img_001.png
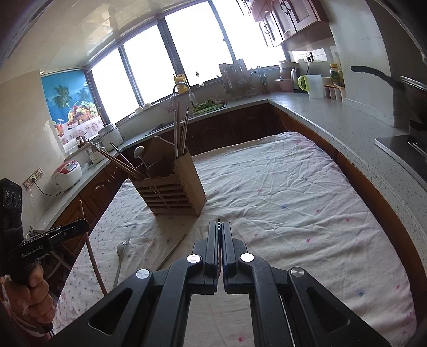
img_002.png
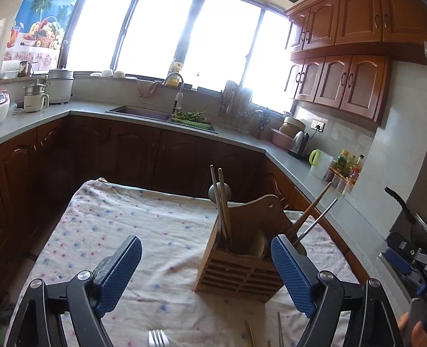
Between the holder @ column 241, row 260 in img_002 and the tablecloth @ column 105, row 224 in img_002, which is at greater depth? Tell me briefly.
the tablecloth
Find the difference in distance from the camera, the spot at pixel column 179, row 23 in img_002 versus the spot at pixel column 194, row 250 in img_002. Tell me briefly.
The spot at pixel column 179, row 23 in img_002 sits 1.10 metres further back.
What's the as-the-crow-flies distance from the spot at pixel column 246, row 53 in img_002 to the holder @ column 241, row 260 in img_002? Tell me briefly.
The distance is about 2.01 metres.
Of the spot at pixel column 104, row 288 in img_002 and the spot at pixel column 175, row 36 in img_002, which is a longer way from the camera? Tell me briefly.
The spot at pixel column 175, row 36 in img_002 is farther.
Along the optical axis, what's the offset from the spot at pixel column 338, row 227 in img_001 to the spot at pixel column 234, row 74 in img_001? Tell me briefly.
About 1.11 metres further away.
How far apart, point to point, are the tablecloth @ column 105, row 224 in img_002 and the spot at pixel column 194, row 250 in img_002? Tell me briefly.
Straight line: 0.20 metres.
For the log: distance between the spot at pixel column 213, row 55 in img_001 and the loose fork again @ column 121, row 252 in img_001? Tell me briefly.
About 2.07 metres.
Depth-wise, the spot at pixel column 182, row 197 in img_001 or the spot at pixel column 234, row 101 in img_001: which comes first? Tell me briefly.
The spot at pixel column 182, row 197 in img_001, by the look of it.
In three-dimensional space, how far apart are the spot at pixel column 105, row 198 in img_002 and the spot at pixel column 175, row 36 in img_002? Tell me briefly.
That's roughly 1.83 metres.
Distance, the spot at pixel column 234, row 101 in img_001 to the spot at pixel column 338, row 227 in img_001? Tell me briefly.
Just about 1.46 metres.
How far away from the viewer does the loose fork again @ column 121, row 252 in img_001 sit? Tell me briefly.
The camera is 0.32 metres from the loose fork again @ column 121, row 252 in img_001.
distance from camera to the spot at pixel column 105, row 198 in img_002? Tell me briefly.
Somewhere near 0.43 metres.
